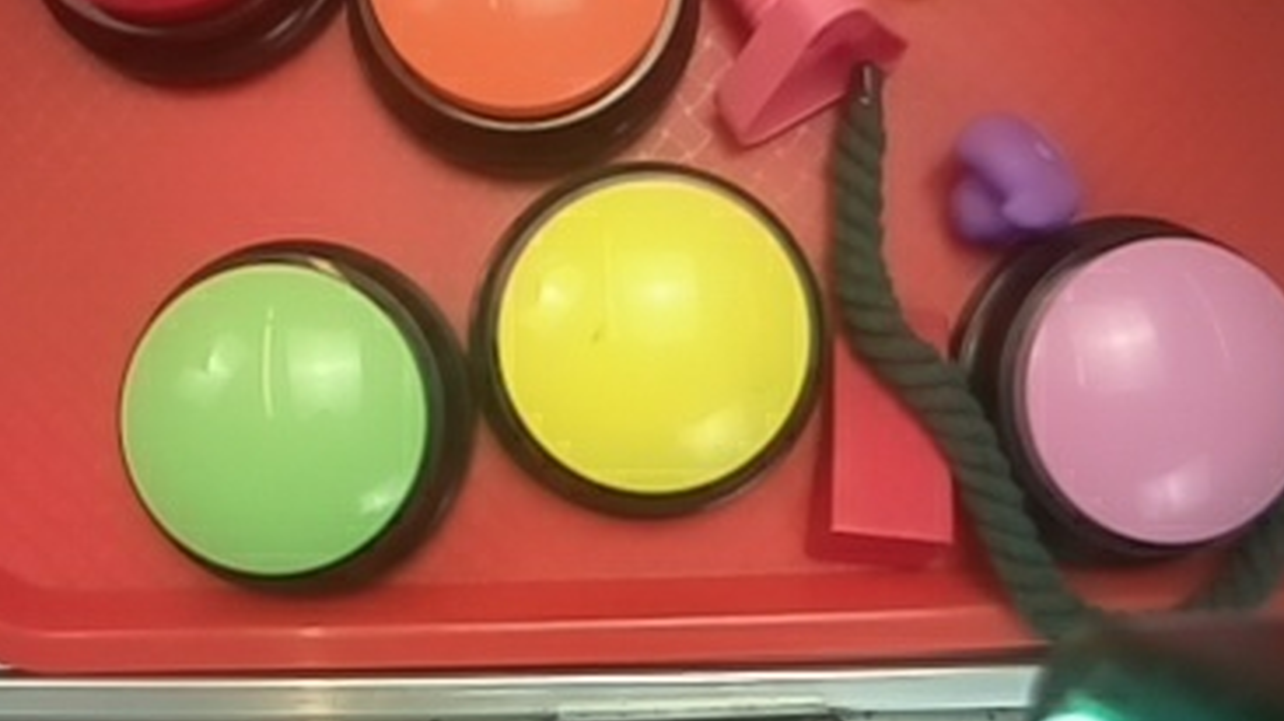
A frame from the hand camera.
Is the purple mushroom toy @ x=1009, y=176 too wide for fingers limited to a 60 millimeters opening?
no
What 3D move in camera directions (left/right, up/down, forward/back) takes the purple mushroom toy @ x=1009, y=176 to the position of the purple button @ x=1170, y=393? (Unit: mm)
right by 35 millimeters; down by 51 millimeters; back by 7 millimeters
